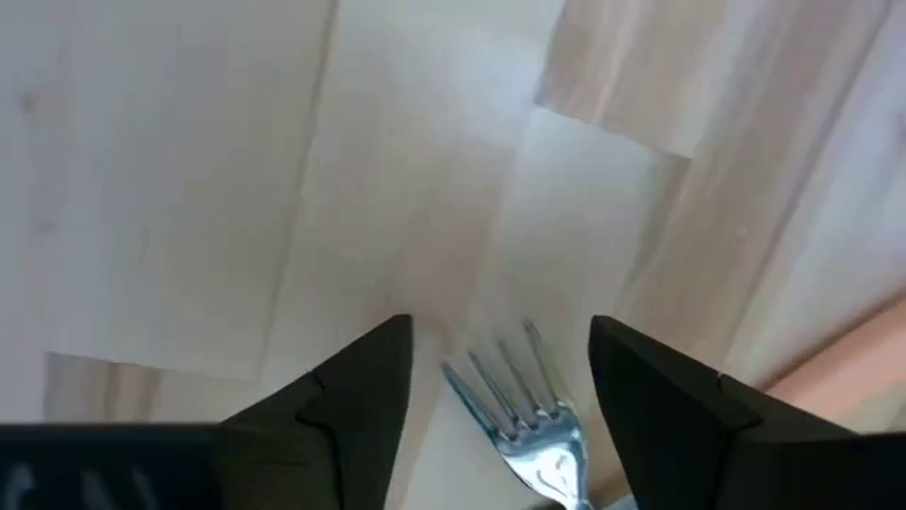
### Compute the x-y correction (end-effector frame, no approach) needed to point the gripper at the silver fork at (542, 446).
right 1.2 cm, then down 3.7 cm

